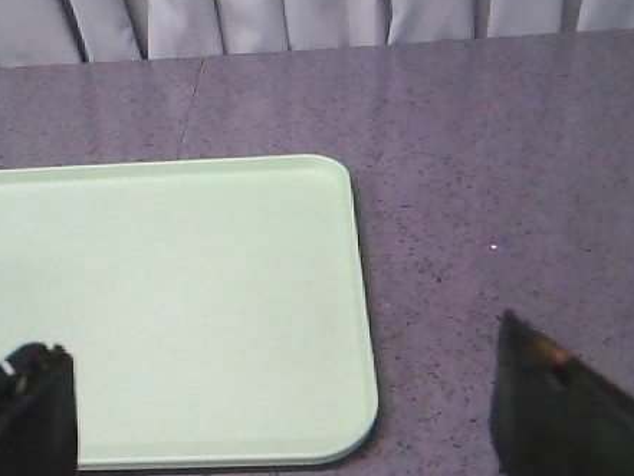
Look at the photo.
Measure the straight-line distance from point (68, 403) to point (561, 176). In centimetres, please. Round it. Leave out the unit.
48
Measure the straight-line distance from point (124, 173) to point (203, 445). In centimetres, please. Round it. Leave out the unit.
26
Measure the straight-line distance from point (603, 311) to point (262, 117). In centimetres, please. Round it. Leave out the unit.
33
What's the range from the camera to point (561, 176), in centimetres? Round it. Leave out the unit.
54
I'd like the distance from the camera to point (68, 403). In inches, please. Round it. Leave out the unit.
4
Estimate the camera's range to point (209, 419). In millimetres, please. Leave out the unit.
371
